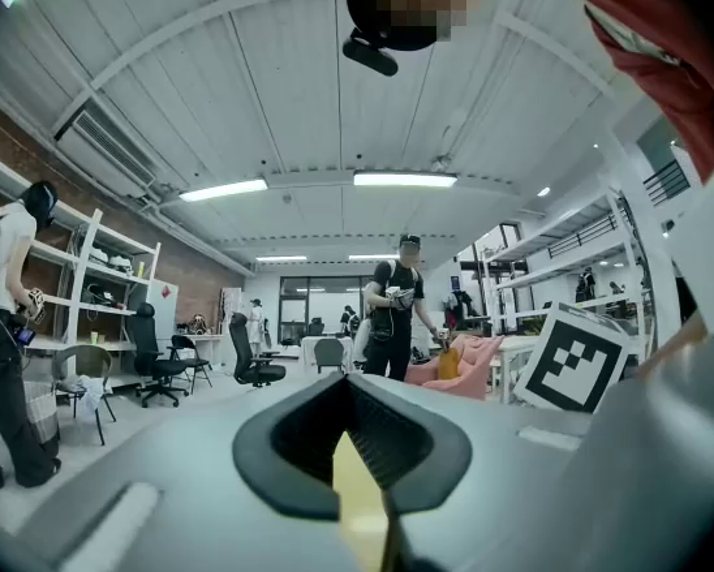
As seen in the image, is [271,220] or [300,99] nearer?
[300,99]

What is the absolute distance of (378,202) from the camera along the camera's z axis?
303.2 cm

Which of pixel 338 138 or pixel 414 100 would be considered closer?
pixel 414 100

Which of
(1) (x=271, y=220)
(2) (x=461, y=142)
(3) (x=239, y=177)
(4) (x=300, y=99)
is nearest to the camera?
(4) (x=300, y=99)

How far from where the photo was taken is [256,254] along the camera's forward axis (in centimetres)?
464.6

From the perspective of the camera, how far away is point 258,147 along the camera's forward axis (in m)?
1.745

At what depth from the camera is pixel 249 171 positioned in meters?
2.067

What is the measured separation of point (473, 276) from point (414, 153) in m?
5.934

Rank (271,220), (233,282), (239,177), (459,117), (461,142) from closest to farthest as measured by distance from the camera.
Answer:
(459,117) → (461,142) → (239,177) → (271,220) → (233,282)

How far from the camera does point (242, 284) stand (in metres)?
5.422

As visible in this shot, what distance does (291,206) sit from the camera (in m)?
2.966

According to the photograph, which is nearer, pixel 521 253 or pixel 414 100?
pixel 414 100

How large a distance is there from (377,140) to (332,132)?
484mm

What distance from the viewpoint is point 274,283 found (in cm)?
528.3

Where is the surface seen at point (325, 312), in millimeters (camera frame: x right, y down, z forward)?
(-885, 733, 5399)

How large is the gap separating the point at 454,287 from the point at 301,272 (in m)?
4.751

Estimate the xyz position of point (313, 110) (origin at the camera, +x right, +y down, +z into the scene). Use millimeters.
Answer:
(-374, -1635, 1409)

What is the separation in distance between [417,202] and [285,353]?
16.028ft

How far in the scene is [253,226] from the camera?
346.3cm

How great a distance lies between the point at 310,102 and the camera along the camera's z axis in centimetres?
132.7

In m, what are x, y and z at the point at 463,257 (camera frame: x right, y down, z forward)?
(3.851, -1.009, 6.677)

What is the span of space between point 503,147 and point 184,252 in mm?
5473

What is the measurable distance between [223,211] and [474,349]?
3.998m
